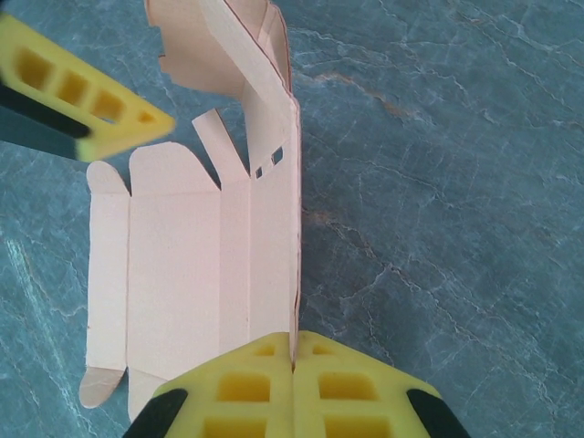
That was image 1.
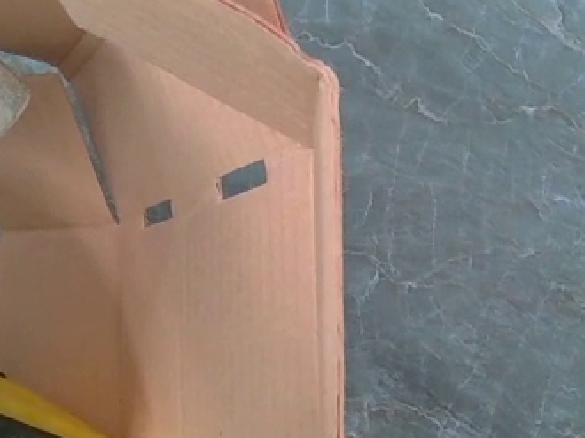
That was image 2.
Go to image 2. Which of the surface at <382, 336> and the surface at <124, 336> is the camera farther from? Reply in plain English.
Farther: the surface at <382, 336>

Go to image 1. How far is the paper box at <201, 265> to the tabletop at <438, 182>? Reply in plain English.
Close to 18.2 centimeters.

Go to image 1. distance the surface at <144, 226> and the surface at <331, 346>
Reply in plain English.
That's roughly 24.4 centimeters.

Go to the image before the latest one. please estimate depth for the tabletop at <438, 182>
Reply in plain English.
Roughly 25.5 centimeters.

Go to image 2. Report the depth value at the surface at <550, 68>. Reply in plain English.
Looks like 28.6 centimeters.

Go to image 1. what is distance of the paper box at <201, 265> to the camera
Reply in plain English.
The depth is 26.3 centimeters.

